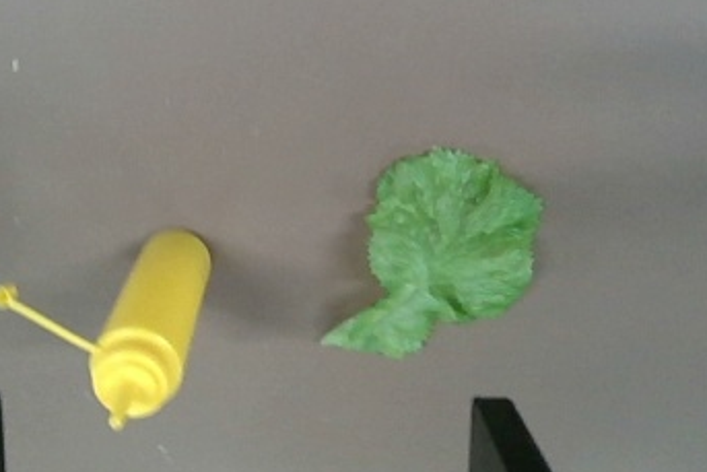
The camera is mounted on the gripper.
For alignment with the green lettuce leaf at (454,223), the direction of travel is right.
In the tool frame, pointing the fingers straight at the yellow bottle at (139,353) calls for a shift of 0.066 m left and 0.080 m down.
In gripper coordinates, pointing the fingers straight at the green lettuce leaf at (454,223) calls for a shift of 0.116 m right and 0.046 m down.
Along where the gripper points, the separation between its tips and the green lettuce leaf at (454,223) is 0.353 m.
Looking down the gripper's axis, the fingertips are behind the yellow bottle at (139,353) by 0.225 m.
